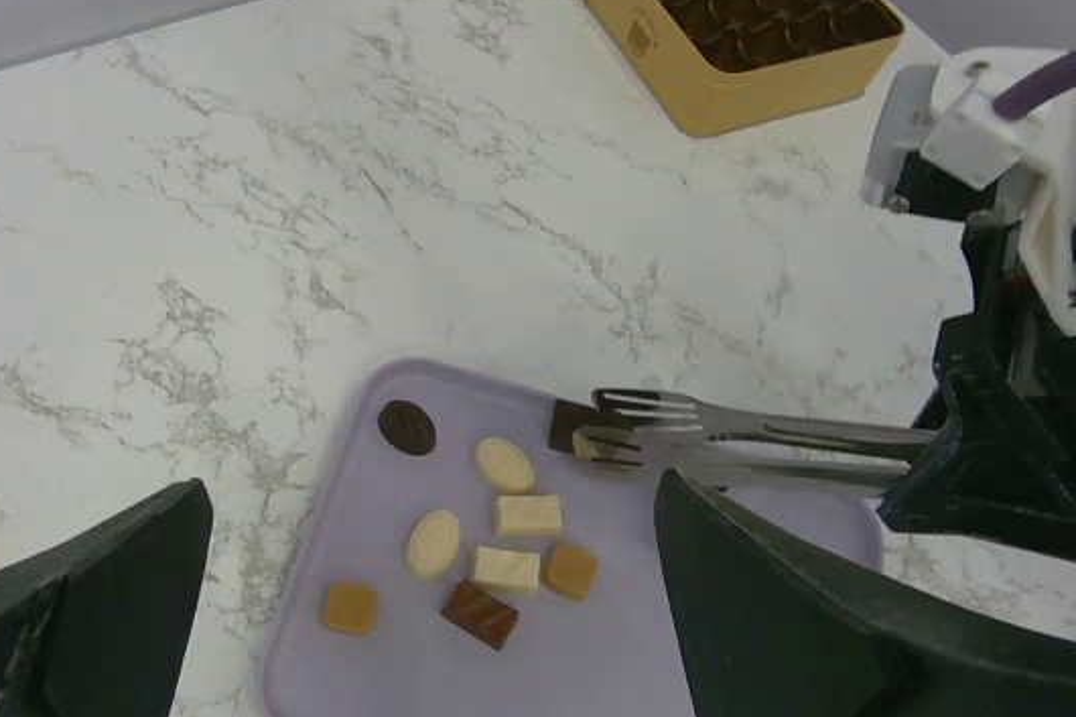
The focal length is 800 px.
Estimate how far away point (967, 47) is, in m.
0.704
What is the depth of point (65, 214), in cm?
50.6
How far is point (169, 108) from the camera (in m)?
0.555
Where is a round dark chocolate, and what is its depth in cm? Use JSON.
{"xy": [407, 425], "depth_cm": 44.7}
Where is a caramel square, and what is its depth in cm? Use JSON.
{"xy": [352, 608], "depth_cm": 39.8}
